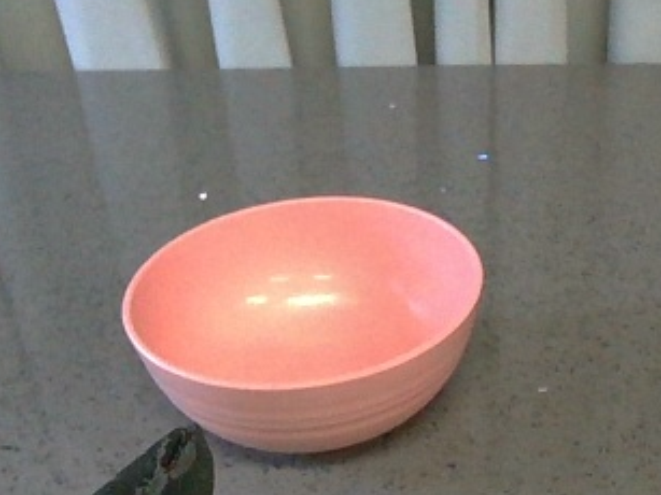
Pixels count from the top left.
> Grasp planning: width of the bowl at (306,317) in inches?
5.1 in
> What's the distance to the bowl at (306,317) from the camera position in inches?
15.8 in
